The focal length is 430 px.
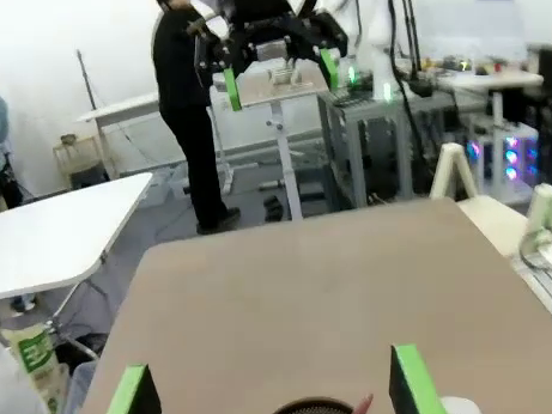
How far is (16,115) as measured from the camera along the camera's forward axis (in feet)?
13.162

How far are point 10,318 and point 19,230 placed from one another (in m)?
1.629

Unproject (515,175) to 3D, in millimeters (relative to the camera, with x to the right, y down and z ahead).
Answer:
(1557, -234, 2543)

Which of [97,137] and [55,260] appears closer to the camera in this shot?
[55,260]

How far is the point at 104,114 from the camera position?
3.255 m

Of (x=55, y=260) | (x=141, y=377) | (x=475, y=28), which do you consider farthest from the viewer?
(x=475, y=28)

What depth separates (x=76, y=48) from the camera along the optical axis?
3799mm

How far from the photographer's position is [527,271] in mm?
759

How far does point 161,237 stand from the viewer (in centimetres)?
297.9

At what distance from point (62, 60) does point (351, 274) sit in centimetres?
421.1

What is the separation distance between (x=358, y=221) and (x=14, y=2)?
14.719 feet

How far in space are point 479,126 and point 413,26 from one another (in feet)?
2.384

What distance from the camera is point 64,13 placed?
3.655 meters

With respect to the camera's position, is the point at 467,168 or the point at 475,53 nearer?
the point at 467,168

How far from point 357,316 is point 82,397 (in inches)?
60.70

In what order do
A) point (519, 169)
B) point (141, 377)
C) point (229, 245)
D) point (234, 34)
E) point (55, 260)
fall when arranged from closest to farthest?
point (141, 377)
point (234, 34)
point (229, 245)
point (55, 260)
point (519, 169)

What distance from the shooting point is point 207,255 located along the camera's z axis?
75.8 centimetres

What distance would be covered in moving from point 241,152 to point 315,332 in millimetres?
3767

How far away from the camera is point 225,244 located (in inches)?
30.80

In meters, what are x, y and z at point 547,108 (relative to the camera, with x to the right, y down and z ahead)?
(2.029, -0.782, 2.773)

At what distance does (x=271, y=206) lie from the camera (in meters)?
3.083

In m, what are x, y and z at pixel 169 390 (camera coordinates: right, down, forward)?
(-0.128, 0.218, 0.476)

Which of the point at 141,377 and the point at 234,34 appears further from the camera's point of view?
the point at 234,34
